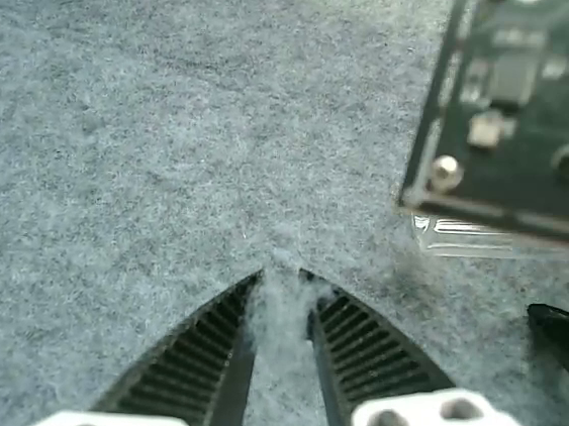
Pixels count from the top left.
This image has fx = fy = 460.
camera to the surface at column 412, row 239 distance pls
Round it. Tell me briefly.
I'd say 18cm.
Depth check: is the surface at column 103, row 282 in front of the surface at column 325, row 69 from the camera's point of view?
Yes
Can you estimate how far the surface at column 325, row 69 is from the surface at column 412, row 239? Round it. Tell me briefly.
About 9cm, straight-line.
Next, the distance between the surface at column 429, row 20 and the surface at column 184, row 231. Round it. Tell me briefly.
Roughly 16cm.
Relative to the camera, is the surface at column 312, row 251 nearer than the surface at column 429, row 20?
Yes
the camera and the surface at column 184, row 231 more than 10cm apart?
Yes
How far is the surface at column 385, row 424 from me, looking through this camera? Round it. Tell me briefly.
About 8cm from the camera.
